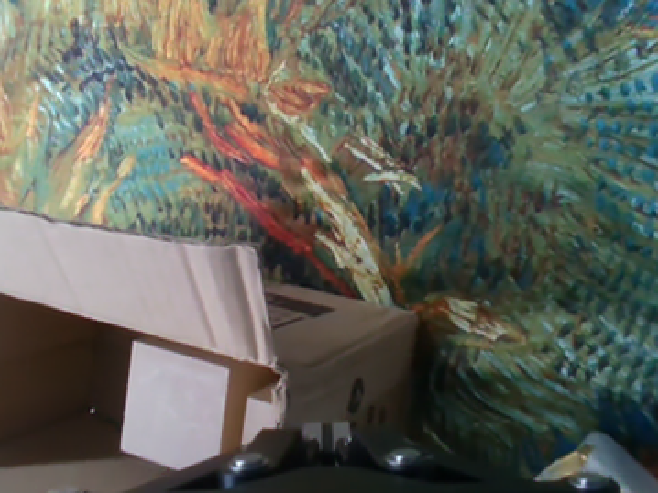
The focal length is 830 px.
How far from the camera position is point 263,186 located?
465 mm

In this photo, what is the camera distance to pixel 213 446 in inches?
16.14

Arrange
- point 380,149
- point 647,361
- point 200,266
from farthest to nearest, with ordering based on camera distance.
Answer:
point 380,149 > point 647,361 > point 200,266

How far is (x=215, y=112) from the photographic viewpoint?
1.563ft

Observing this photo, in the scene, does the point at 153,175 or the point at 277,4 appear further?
the point at 153,175

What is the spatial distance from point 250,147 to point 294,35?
0.220ft

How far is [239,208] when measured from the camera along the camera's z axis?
47.3 centimetres

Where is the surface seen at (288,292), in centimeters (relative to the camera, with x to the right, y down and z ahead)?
(-2.1, 2.4, 43.0)

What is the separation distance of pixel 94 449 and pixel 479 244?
0.787ft

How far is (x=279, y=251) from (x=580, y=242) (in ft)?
0.538

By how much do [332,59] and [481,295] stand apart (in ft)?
0.486

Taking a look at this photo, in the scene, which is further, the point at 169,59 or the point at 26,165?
the point at 26,165

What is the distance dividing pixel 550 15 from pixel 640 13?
0.132 ft

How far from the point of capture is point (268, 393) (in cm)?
39.7

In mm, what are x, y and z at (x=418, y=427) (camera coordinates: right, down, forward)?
(46, 93, 428)

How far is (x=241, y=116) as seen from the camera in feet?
1.538

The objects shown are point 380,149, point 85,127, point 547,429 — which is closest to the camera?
point 547,429

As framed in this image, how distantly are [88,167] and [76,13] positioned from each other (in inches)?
3.83

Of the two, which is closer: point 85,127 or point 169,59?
point 169,59

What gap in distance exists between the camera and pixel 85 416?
0.509 meters

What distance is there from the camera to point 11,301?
0.449m

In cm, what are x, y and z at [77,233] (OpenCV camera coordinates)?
(-9.0, -0.5, 29.9)

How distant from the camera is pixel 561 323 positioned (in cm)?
39.4
